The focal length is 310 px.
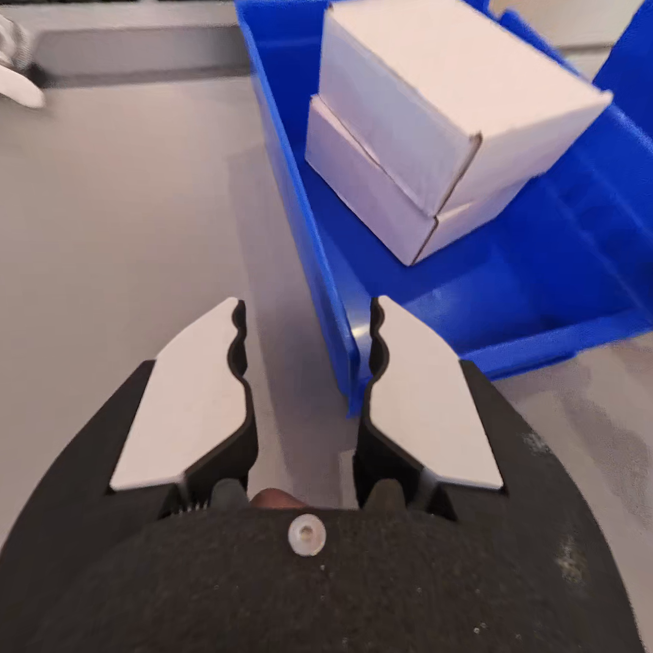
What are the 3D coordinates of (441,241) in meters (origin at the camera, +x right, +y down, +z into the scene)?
(0.089, -0.066, 0.242)

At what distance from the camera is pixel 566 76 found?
0.623 feet

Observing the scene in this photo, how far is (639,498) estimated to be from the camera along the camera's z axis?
0.672 feet

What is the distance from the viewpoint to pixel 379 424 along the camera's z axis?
72 mm

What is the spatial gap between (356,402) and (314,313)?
3.54 inches

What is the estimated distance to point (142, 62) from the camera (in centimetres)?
33.9

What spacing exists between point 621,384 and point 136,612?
310 millimetres

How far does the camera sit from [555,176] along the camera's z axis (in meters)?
0.232

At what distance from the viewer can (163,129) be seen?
0.298m

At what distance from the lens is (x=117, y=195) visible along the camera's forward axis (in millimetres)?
259

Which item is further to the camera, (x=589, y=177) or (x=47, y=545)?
(x=589, y=177)

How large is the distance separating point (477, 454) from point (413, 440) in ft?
0.043

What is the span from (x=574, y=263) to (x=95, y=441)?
294 millimetres

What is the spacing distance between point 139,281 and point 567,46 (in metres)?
0.632

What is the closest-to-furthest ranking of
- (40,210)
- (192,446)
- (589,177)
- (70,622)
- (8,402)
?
1. (70,622)
2. (192,446)
3. (8,402)
4. (589,177)
5. (40,210)

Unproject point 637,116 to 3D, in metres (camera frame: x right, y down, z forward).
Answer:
(0.313, -0.213, 0.324)

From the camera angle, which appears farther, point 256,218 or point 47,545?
point 256,218

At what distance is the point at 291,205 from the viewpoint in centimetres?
19.9

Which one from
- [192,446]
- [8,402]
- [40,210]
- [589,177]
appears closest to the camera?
[192,446]

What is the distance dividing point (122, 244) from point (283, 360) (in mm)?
165

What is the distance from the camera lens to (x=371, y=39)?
18.9cm

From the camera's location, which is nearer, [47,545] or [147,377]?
[47,545]

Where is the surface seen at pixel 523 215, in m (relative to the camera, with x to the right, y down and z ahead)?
(0.163, -0.092, 0.262)
